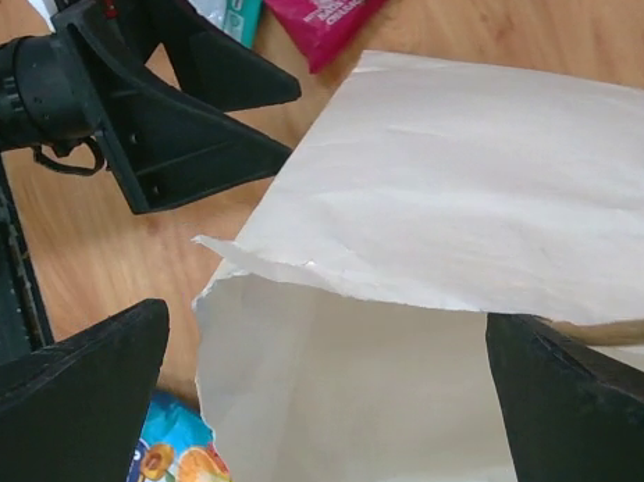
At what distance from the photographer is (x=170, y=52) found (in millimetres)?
346

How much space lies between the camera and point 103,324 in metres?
0.124

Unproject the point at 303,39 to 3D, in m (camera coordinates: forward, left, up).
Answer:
(0.453, 0.015, 0.168)

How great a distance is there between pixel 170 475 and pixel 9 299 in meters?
0.220

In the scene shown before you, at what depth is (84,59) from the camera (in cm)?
23.6

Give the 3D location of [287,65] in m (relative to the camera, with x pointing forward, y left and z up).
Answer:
(0.481, 0.030, 0.155)

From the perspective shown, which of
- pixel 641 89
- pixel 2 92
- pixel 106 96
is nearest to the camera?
pixel 106 96

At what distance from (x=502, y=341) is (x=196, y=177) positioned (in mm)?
197

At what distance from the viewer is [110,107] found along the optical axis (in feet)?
0.829

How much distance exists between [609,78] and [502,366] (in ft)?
1.339

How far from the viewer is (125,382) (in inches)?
4.92

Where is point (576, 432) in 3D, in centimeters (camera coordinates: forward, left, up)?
(9.1, -4.4, -3.3)

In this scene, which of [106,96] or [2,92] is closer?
[106,96]

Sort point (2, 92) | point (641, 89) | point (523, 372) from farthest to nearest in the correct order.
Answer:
point (641, 89) → point (2, 92) → point (523, 372)

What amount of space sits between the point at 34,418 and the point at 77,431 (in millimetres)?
15

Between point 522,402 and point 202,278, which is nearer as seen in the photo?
point 522,402

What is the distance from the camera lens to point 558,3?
0.459 metres

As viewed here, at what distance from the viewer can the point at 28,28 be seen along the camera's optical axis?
51.5cm

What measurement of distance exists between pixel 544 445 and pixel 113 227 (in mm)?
450

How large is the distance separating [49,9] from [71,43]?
0.124ft

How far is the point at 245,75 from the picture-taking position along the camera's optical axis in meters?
0.353

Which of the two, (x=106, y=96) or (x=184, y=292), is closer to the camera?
(x=106, y=96)

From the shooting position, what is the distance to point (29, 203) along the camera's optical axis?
1.639ft
